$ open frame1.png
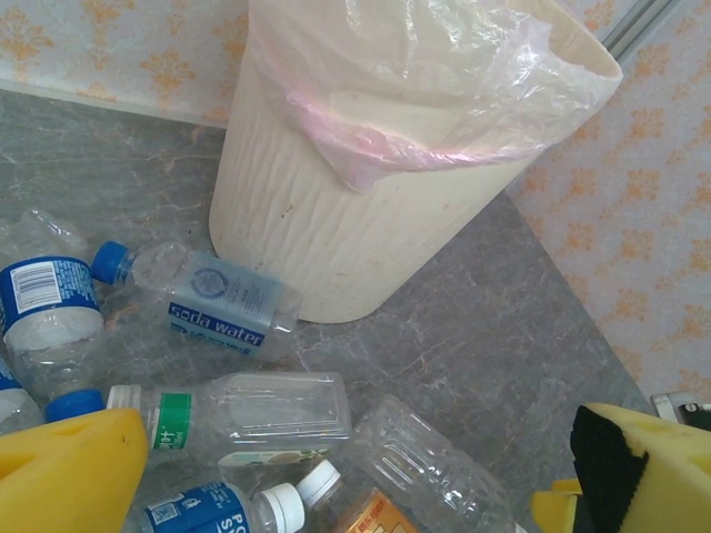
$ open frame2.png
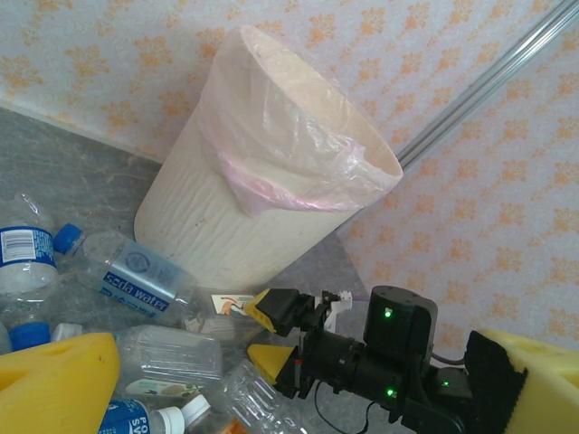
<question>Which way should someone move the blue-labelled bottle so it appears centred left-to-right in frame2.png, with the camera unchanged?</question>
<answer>right</answer>
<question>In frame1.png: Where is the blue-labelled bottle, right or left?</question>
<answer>left</answer>
